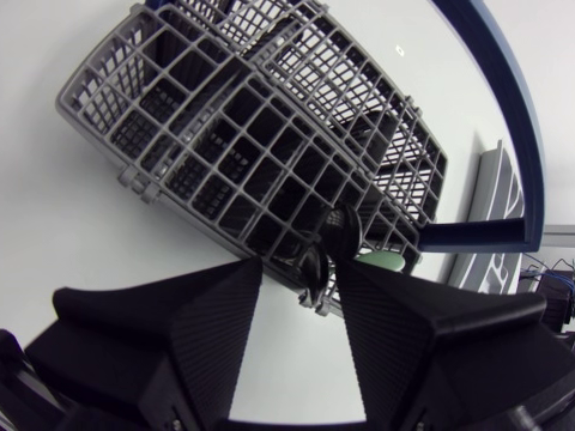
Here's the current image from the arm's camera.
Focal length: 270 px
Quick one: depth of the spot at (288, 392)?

roughly 26.4 cm

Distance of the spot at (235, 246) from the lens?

roughly 11.5 cm

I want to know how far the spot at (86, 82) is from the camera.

roughly 8.7 cm

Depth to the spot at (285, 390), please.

roughly 26.2 cm

